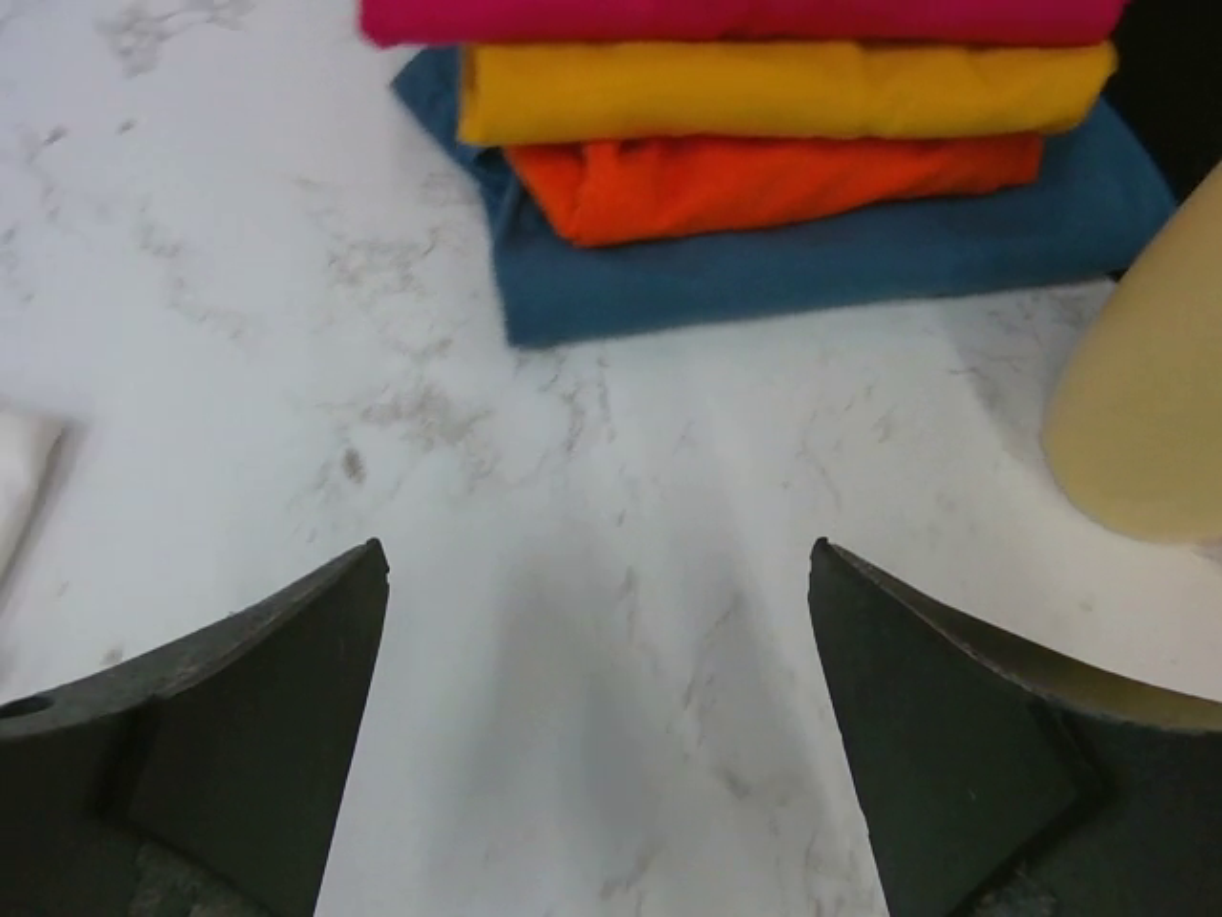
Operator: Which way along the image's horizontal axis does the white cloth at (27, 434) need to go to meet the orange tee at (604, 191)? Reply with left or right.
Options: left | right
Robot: right
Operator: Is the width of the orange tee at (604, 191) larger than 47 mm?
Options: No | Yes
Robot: No
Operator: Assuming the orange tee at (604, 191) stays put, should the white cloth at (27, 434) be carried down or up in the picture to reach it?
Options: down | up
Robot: up
